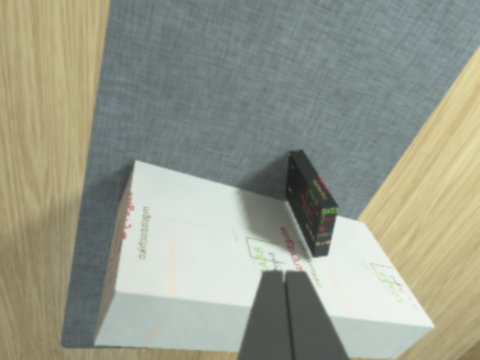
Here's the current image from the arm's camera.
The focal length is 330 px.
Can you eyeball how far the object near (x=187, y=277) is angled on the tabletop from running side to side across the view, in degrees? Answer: 26
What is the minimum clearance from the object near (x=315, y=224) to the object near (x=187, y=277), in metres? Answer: 0.006
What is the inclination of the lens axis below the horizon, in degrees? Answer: 52
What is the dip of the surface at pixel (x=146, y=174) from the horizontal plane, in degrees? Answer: 90
